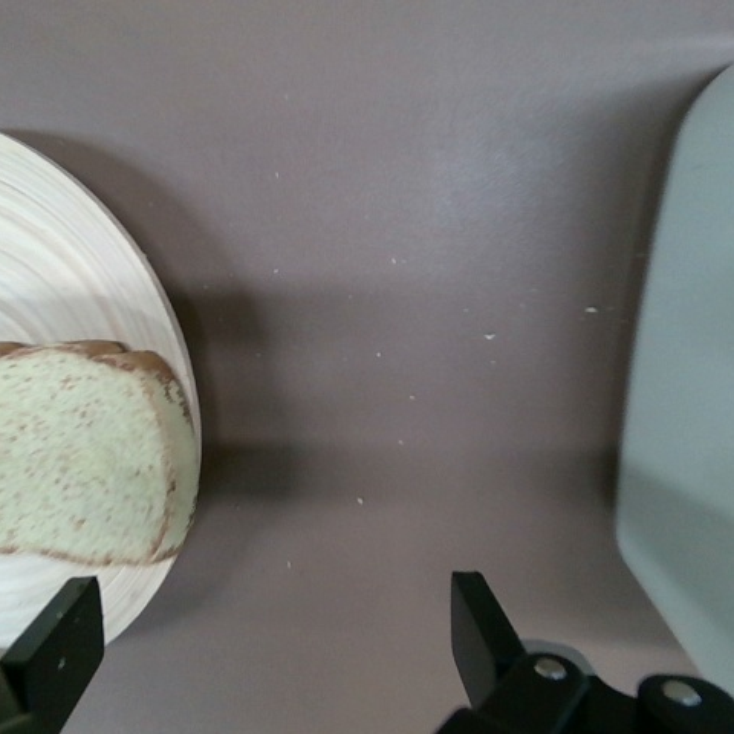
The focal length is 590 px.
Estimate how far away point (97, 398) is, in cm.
28.0
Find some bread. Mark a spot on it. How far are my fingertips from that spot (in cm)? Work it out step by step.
Where the fingertips would meet: pixel (276, 584), depth ≈ 16.4 cm
Bread: pixel (78, 457), depth ≈ 29.0 cm
Ahead = object depth - fingertip depth = 29.0 - 16.4 = 12.6 cm
Right of the fingertips ≈ -10.6 cm
Down from the fingertips ≈ -1.6 cm
Distance = √(ahead² + right² + down²) = √(12.6² + (-10.6)² + (-1.6)²) = 16.5 cm
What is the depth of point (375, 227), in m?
0.287
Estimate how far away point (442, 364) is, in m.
0.294
